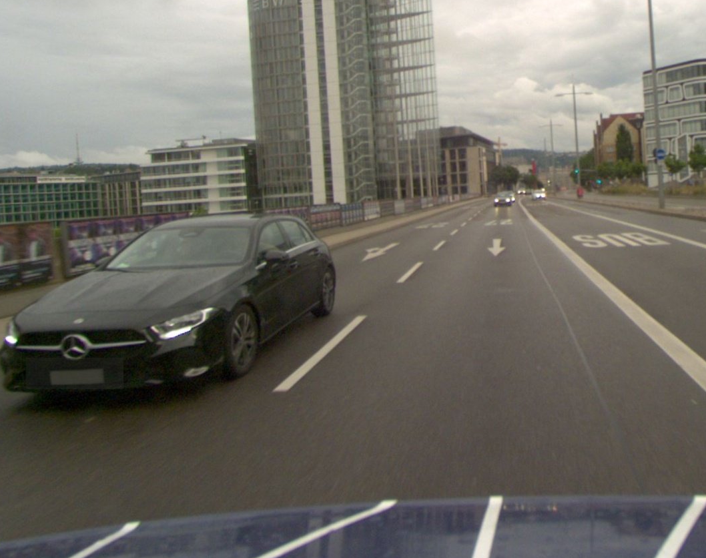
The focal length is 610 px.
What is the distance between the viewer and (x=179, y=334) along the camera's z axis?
5.36 metres

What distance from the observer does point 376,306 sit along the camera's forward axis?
9.48 meters

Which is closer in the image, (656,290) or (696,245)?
(656,290)

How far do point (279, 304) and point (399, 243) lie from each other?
13.8 meters

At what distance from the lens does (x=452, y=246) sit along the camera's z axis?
1823cm

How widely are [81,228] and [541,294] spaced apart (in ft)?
24.1

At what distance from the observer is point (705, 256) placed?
10.8 metres

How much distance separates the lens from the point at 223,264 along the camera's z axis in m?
8.50

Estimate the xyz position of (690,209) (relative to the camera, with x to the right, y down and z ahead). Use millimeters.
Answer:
(14379, -2767, 23211)

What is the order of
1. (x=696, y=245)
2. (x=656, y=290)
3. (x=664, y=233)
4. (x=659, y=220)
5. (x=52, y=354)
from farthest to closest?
1. (x=659, y=220)
2. (x=664, y=233)
3. (x=696, y=245)
4. (x=656, y=290)
5. (x=52, y=354)

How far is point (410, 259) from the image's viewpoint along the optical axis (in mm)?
15476

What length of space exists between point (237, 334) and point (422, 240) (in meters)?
15.6

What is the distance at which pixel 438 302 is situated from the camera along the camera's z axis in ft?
30.9

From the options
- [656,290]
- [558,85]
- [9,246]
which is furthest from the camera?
[558,85]

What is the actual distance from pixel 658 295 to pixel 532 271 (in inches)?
119

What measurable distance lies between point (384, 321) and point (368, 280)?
13.4ft

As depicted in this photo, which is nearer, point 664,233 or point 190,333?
point 190,333

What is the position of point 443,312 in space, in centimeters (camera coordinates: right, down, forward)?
(135, 47, 860)

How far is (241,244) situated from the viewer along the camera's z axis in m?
7.20

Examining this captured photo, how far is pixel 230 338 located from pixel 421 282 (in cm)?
641

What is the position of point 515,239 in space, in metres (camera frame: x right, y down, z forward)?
(4.58, -1.06, 16.29)

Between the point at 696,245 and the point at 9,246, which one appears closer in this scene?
the point at 9,246

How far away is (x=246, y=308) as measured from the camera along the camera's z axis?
19.3 ft
